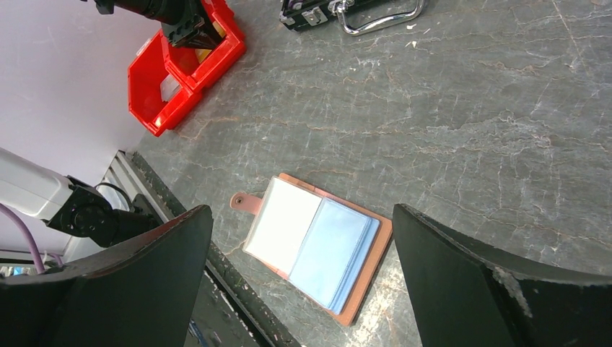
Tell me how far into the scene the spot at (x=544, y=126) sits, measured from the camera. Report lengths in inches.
About 9.5 inches
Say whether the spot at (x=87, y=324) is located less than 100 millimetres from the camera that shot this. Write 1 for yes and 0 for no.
1
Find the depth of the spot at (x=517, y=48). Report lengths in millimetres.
About 270 millimetres
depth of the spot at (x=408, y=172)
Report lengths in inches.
About 11.6 inches
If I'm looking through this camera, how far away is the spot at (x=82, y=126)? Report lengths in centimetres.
About 67.4 centimetres
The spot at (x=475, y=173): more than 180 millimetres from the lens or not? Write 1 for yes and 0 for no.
1
